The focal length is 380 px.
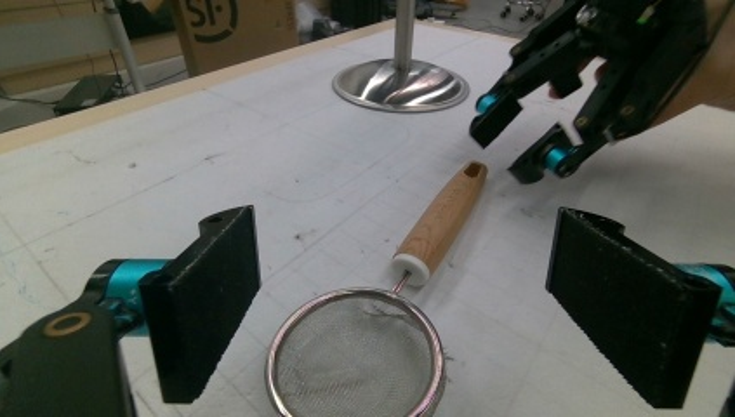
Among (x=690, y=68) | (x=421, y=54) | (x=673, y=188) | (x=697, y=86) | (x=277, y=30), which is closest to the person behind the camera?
(x=690, y=68)

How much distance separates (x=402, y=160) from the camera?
0.964ft

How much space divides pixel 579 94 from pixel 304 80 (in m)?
0.301

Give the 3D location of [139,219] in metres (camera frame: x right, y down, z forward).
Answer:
(-0.142, 0.007, 0.233)

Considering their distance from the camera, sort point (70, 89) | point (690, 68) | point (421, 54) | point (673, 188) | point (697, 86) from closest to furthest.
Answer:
point (690, 68) < point (697, 86) < point (673, 188) < point (421, 54) < point (70, 89)

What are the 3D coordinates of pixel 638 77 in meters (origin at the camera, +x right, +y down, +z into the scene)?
(0.146, -0.071, 0.202)

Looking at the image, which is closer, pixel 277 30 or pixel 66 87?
pixel 277 30

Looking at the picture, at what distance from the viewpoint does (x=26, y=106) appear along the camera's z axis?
174.4 centimetres

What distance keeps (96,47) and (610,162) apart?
6.387 ft

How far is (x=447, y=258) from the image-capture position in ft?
0.700

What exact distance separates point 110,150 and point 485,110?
29.0 cm

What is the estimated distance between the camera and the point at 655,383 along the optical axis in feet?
0.210

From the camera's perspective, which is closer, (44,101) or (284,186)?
(284,186)

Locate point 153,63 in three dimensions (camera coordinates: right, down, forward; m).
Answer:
(-1.299, -0.883, 2.274)

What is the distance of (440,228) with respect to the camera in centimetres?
20.4

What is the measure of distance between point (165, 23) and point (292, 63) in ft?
7.531

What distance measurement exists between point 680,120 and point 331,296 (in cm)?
39.1

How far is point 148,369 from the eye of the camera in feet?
0.521

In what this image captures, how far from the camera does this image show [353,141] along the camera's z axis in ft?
1.033

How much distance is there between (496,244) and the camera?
0.223 metres

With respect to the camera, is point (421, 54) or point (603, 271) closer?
point (603, 271)

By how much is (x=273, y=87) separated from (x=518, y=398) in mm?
362

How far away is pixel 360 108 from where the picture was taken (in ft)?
1.199
